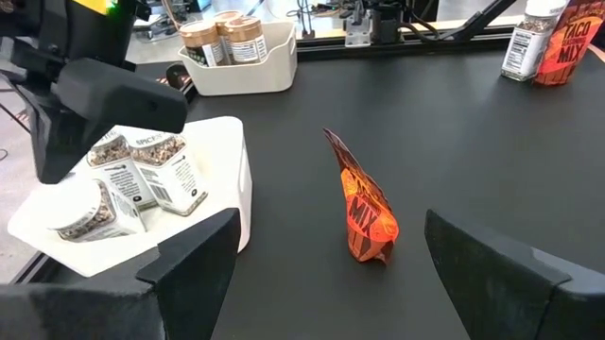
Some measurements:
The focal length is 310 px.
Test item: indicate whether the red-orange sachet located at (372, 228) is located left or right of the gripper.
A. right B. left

A. right

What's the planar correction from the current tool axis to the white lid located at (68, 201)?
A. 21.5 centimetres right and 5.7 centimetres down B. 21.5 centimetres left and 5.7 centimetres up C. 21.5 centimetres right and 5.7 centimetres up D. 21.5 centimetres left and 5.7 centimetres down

D. 21.5 centimetres left and 5.7 centimetres down

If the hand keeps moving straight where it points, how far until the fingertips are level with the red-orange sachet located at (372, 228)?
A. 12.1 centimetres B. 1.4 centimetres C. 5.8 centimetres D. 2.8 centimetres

A. 12.1 centimetres

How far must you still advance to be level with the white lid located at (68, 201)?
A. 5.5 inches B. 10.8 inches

A. 5.5 inches

